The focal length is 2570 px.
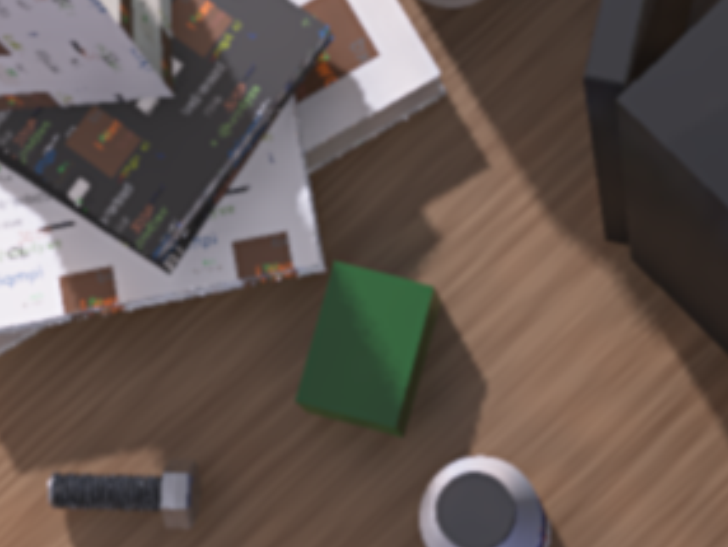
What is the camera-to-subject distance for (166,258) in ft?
3.426

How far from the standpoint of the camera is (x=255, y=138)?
1049 mm

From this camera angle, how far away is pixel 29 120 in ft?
3.431

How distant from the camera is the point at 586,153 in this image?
1.091 meters

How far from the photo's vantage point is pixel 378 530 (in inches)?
42.25

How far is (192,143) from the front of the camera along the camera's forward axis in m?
1.036

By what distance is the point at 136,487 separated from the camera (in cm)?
107.0

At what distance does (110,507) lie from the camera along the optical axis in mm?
1075
